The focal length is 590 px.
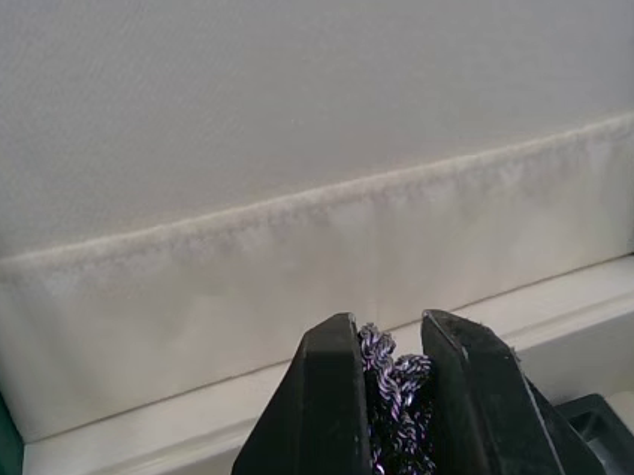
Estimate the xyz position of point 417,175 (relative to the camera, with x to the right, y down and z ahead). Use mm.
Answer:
(27, -17, 161)

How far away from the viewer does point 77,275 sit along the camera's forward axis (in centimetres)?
14.0

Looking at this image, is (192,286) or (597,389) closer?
(192,286)

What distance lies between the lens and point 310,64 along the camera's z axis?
13.5cm

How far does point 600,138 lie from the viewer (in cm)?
17.8

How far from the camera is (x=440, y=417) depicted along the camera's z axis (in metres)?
0.077

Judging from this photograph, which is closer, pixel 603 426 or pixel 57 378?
pixel 57 378

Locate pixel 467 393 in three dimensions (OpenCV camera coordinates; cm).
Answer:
(1.8, 1.9, 6.9)

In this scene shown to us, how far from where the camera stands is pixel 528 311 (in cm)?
19.1

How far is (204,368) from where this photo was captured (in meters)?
0.164

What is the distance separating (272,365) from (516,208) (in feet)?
0.287

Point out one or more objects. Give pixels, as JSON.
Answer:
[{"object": "chain", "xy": [396, 433]}]

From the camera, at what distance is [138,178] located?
135 millimetres

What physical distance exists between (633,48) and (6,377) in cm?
19.1

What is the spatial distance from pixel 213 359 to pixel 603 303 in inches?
5.13

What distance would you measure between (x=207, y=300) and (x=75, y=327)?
3.2cm

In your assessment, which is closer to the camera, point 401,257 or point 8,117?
point 8,117

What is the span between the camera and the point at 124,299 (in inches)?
5.77
